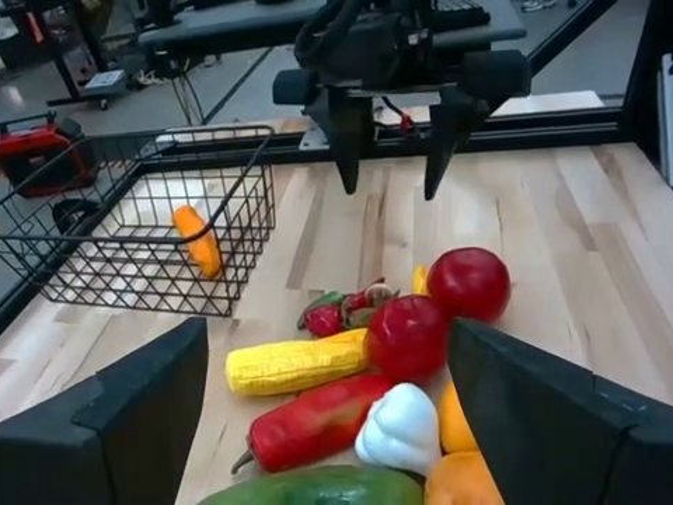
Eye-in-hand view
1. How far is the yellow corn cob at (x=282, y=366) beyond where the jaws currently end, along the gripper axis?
Roughly 0.214 m.
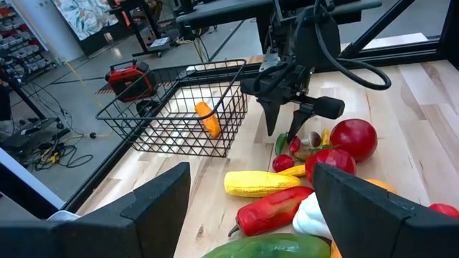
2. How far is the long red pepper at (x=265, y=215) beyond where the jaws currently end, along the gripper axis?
Roughly 0.160 m.
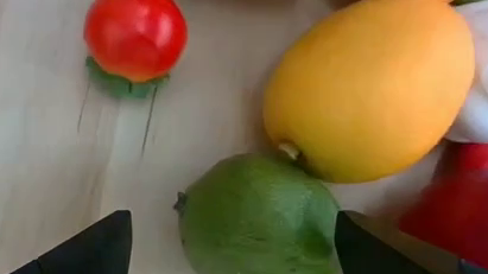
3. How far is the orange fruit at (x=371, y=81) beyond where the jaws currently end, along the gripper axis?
Roughly 0.013 m.
